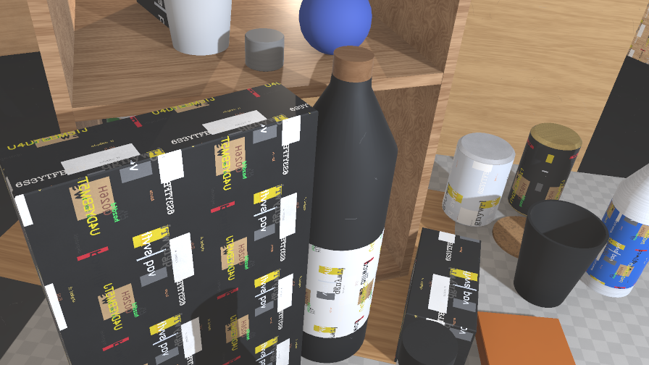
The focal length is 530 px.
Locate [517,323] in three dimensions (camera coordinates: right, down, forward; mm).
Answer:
(207, 151, 572)

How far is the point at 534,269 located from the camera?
0.595 m

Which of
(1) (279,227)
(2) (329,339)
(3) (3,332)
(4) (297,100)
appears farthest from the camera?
(3) (3,332)

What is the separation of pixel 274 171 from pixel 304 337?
223mm

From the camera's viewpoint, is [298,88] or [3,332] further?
[3,332]

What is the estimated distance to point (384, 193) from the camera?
434 millimetres

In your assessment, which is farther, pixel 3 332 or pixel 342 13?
pixel 3 332

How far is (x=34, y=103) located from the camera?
2.414 meters

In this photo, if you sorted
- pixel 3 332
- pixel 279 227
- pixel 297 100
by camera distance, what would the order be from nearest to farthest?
pixel 297 100 < pixel 279 227 < pixel 3 332

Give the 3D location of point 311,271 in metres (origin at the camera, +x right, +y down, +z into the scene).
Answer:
(-0.012, 0.078, 0.469)

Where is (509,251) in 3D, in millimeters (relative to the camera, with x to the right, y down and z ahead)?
(239, 89, 690)

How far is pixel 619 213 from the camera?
59.3 centimetres

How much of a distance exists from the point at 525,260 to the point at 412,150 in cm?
18.5

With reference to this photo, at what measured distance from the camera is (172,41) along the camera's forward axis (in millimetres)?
488

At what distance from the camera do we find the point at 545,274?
58.7 cm

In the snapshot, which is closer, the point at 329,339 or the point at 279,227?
the point at 279,227

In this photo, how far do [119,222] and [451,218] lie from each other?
1.687ft

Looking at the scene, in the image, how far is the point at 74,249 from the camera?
0.304 metres

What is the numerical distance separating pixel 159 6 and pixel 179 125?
251mm

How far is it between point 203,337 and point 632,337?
1.558 ft

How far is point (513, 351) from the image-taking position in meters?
0.542

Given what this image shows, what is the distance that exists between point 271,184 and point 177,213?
0.225 ft

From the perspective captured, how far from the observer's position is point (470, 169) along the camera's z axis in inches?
26.74
